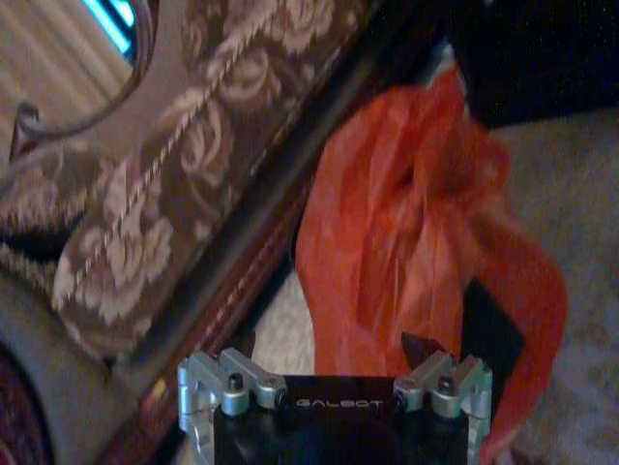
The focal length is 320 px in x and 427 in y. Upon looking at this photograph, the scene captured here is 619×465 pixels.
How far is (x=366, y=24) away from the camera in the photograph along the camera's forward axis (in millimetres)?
889

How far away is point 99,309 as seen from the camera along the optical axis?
0.618 metres

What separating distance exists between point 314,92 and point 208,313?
0.508m

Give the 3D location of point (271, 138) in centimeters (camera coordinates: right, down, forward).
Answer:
(-10.5, -17.8, 76.4)

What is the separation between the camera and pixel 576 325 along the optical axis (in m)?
0.389

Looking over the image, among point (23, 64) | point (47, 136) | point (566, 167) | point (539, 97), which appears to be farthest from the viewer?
point (23, 64)

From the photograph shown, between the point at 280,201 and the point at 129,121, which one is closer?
the point at 280,201

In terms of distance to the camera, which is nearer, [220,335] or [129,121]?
[220,335]

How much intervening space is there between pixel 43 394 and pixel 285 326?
0.520m

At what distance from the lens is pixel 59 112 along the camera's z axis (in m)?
1.762

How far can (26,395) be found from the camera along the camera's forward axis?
2.050 feet

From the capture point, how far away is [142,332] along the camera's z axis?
2.173 feet

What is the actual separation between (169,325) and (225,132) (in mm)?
374

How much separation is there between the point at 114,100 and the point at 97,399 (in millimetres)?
1182

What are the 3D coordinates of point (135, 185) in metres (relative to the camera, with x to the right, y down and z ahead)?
(-0.376, -0.080, 0.659)

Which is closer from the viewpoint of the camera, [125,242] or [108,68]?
[125,242]

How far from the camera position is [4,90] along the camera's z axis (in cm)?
167.0

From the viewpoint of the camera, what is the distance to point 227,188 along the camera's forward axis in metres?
0.723

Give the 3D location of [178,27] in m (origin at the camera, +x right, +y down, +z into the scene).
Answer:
(-0.672, -0.769, 1.542)

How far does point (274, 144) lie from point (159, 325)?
428 millimetres

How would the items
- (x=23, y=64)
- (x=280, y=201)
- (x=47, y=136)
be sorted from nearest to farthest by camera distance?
(x=280, y=201)
(x=47, y=136)
(x=23, y=64)

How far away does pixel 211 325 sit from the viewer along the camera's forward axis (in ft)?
2.621

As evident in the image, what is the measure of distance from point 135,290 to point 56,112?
1668mm
